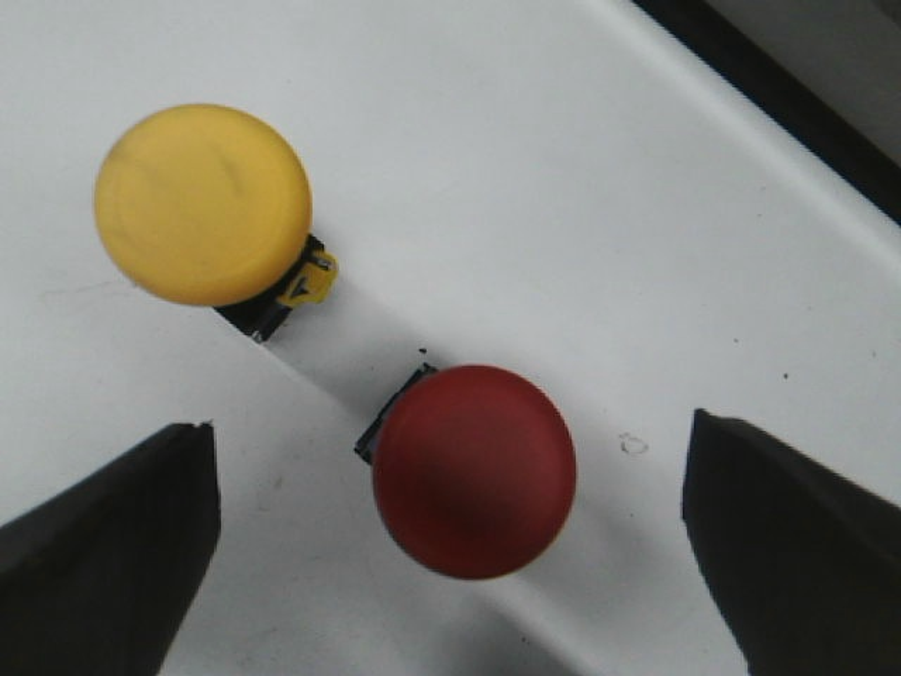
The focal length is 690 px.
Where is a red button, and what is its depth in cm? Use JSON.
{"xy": [473, 468], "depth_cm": 12.9}
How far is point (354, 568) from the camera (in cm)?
19.4
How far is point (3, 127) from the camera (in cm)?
19.5
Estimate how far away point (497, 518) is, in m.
0.128
